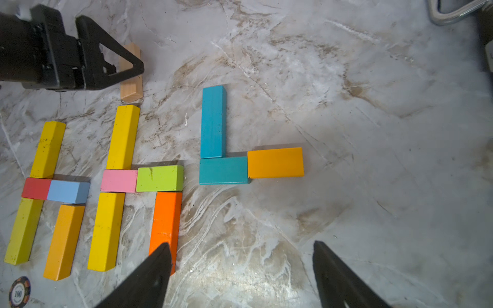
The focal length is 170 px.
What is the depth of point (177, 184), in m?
0.21
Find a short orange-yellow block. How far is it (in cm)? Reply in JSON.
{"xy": [275, 163], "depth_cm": 18.9}
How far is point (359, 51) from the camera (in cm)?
20.3
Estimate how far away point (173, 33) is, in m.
0.28
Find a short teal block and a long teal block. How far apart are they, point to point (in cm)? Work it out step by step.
Short teal block: at (223, 171), depth ~ 20.2 cm
Long teal block: at (213, 121), depth ~ 21.7 cm
Gap across the image ~ 5.8 cm
Depth gap = 21.7 - 20.2 = 1.5 cm
Distance = sqrt(gap across the image**2 + depth gap**2) = sqrt(5.8**2 + 1.5**2) = 6.0 cm
